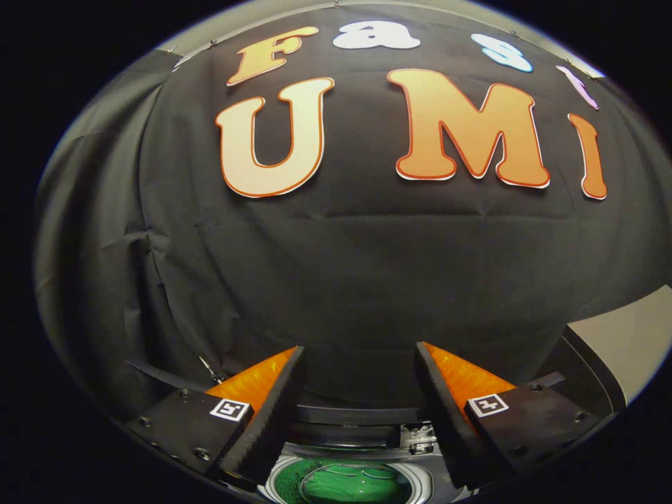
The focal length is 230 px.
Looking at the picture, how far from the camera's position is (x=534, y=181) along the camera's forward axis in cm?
32.6

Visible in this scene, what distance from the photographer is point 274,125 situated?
42.8 centimetres

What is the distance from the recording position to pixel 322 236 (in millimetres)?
474

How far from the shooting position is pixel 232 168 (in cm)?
47.3

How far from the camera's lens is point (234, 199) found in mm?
499

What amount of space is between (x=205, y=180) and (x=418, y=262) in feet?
1.918

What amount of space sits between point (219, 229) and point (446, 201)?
543 mm

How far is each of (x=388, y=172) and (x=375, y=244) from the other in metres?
0.169

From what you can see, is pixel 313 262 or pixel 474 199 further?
pixel 313 262

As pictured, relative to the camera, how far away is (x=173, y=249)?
522mm

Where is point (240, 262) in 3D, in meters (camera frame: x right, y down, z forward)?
(-0.247, 0.029, 0.543)

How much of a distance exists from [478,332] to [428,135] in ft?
1.784

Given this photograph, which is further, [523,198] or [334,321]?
[334,321]

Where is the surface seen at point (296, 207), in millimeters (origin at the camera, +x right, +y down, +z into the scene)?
(-86, -108, 469)

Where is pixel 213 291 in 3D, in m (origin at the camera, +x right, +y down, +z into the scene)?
(-0.368, 0.131, 0.592)

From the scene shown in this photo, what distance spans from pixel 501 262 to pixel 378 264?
0.282 meters

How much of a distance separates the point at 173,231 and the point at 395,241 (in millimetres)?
596

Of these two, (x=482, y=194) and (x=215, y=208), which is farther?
(x=215, y=208)

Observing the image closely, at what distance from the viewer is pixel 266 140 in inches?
17.35

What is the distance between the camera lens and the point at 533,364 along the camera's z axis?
1.397 ft

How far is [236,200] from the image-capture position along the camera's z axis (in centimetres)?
49.8
